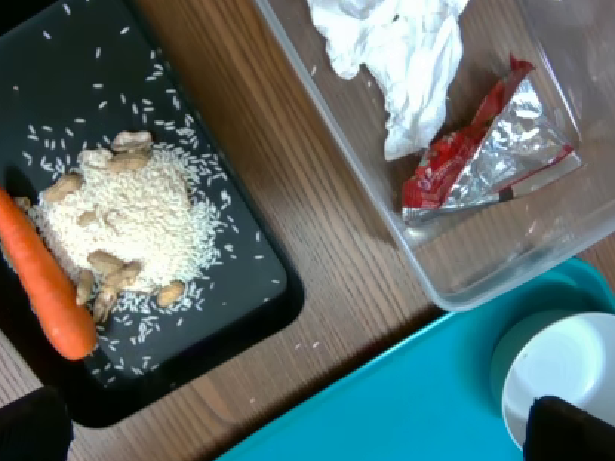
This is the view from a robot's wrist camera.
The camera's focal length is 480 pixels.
(1) What margin of depth does the point at (x=553, y=378) have over the point at (x=17, y=329)? In millimeters, please.
Solution: ~66 mm
(2) Next: depth of the point at (x=575, y=309) minus depth of the point at (x=446, y=166). In millimeters, please.
Solution: ~66 mm
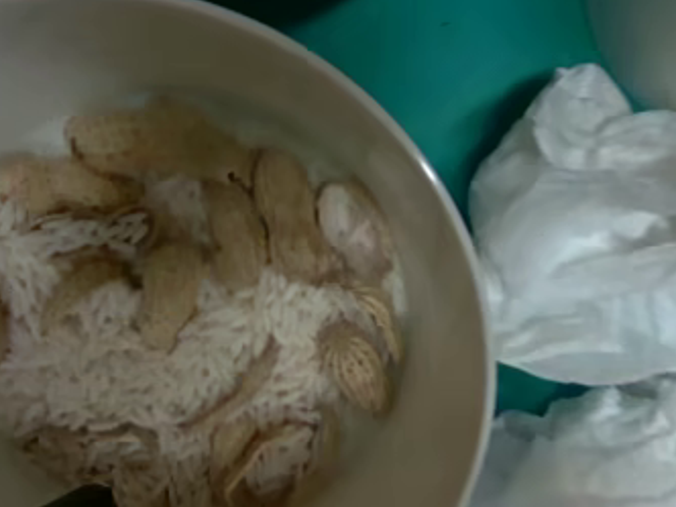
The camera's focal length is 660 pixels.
(3) What margin of depth does the point at (x=29, y=404) have over the point at (x=224, y=76)? In millimeters, please.
Solution: ~22 mm
(4) Next: depth of the point at (x=503, y=381) minus depth of the point at (x=577, y=345). In millimeters, please.
Solution: ~27 mm
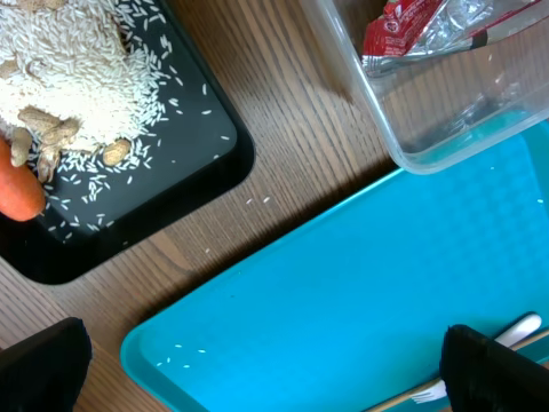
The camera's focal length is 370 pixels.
(5) Next: depth of the point at (x=256, y=354) minus depth of the point at (x=318, y=42). In millimeters, please.
Solution: ~119 mm
